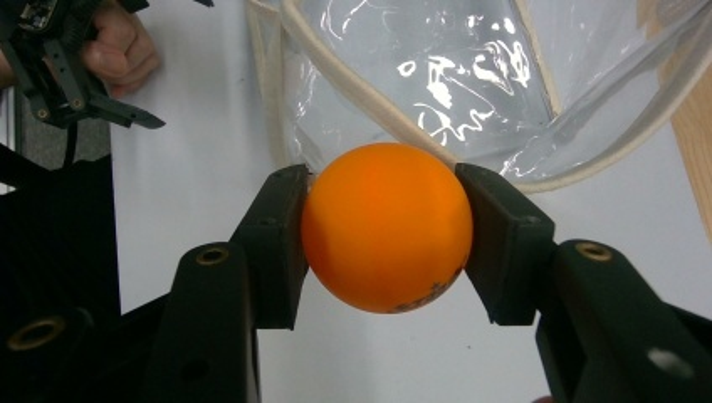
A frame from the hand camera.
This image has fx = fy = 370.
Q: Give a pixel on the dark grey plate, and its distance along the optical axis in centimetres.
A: I can't find the dark grey plate in this picture.
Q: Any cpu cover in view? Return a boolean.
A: False
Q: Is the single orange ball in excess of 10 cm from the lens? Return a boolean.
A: False
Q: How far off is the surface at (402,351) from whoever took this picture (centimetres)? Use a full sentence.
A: The surface at (402,351) has a depth from the camera of 29.7 cm.
